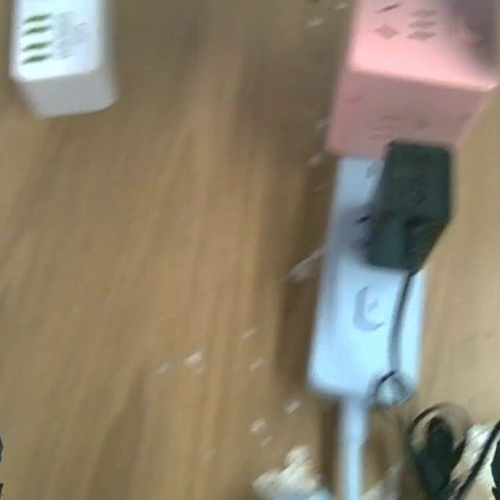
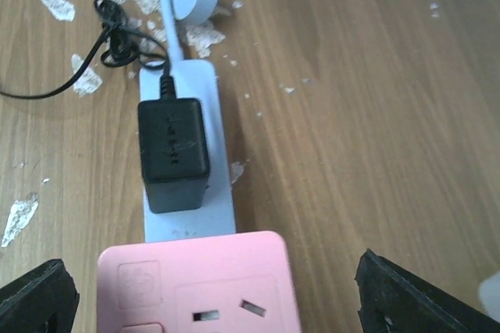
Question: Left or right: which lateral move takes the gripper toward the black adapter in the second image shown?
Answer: left

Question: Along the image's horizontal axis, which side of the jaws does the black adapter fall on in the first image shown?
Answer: right

